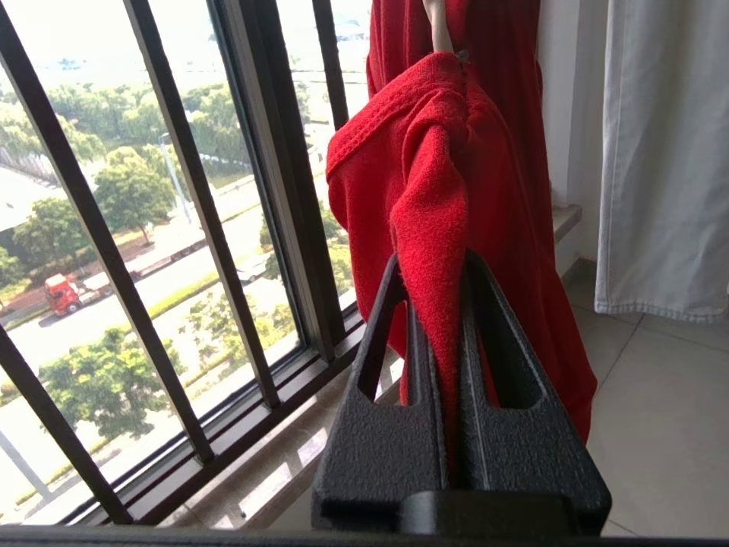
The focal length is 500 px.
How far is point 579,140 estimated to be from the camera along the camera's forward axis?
1.421 meters

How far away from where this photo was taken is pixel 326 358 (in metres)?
0.929

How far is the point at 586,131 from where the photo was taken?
1399 millimetres

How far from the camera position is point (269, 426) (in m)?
0.825

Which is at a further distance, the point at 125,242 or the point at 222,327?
the point at 222,327

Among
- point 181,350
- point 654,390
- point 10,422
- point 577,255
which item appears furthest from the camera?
point 577,255

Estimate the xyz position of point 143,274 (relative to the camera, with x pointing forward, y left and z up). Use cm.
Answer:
(66.0, 28.7, -0.2)

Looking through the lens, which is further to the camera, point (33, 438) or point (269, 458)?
point (269, 458)

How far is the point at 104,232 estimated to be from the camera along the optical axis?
604mm

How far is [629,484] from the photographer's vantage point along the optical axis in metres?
0.972

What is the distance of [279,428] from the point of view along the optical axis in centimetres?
87.2

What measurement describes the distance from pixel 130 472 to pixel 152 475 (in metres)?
0.031

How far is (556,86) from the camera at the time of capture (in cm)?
136.6

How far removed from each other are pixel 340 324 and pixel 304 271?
14.3cm

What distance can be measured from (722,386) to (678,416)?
170mm

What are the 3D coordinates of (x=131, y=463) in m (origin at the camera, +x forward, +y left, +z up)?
(0.739, 0.341, -0.279)

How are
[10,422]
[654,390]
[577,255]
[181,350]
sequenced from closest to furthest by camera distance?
1. [10,422]
2. [181,350]
3. [654,390]
4. [577,255]

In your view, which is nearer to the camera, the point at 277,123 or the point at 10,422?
the point at 10,422

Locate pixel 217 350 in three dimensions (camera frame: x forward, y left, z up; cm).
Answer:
(79.7, 23.2, -12.3)

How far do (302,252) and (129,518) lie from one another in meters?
0.472

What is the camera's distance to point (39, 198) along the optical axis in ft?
1.822

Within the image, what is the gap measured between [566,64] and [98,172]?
121.9 centimetres

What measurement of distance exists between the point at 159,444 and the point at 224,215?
36.3 cm
